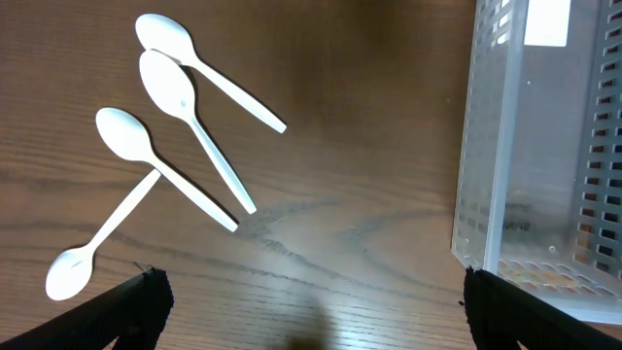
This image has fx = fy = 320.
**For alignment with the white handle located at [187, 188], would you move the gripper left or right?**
The answer is left.

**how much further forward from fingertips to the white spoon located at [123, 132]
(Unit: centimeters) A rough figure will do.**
Around 21 cm forward.

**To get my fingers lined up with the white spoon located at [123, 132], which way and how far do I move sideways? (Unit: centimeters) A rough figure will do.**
That's 17 cm left.

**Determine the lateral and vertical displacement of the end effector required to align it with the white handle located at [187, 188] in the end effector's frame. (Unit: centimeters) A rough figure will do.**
Shift 12 cm left and 7 cm down.

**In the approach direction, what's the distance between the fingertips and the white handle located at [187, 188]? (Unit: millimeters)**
Around 185 mm to go.

